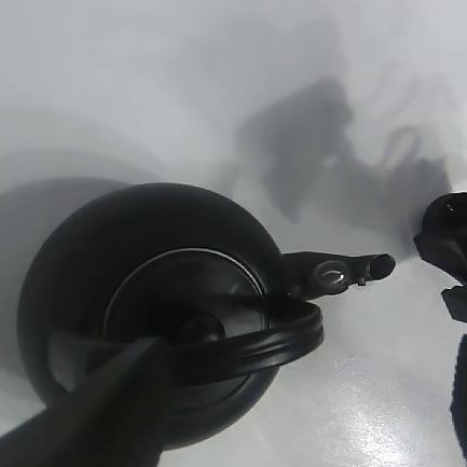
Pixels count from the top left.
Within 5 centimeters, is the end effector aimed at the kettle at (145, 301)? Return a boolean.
false
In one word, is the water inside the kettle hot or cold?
Unknown
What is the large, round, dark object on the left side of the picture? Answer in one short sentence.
It is a black kettle with a handle and a spout.
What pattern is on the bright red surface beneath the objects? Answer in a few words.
The surface is plain whitish-grey, not red.
